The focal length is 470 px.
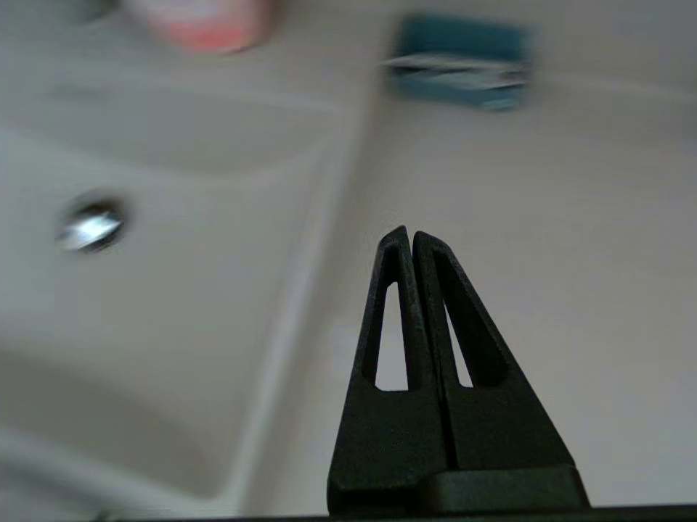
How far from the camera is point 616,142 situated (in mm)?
420

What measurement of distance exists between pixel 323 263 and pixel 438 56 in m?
0.23

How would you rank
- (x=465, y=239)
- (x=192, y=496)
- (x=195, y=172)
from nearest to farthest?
(x=192, y=496) → (x=465, y=239) → (x=195, y=172)

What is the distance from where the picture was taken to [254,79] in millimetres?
451

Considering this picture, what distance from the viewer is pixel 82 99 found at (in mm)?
526

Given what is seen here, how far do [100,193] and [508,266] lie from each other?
460 millimetres

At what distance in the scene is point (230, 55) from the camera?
46.6 cm

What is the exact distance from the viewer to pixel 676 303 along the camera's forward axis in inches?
14.21

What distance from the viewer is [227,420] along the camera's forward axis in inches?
16.26

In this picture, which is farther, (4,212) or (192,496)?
(4,212)

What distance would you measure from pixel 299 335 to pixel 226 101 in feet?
0.81

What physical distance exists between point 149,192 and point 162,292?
129 mm

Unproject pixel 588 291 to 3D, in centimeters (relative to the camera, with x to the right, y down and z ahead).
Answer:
(20.2, 2.5, 37.8)

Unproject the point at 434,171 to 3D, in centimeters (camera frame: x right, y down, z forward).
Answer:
(8.3, -8.6, 44.2)

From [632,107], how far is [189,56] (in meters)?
0.44

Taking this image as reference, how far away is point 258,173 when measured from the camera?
1.668ft

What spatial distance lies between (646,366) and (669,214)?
13.7 centimetres

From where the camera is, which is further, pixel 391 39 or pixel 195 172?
pixel 195 172

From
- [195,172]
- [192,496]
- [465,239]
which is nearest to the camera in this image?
[192,496]

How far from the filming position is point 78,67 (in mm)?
501

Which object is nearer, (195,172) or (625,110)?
(625,110)

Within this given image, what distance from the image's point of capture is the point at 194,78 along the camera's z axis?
0.47 m

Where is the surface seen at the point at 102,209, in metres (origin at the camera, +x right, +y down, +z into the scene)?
(-0.274, -0.057, 0.539)
